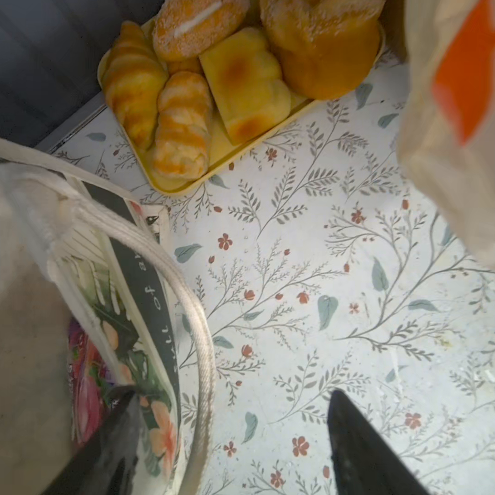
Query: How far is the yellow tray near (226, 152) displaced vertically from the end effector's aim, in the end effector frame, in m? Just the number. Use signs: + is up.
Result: 0.007
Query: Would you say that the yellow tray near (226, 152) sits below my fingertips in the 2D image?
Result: no
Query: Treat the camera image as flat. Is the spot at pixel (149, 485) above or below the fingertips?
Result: below
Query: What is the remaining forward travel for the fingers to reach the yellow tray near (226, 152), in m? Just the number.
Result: 0.299
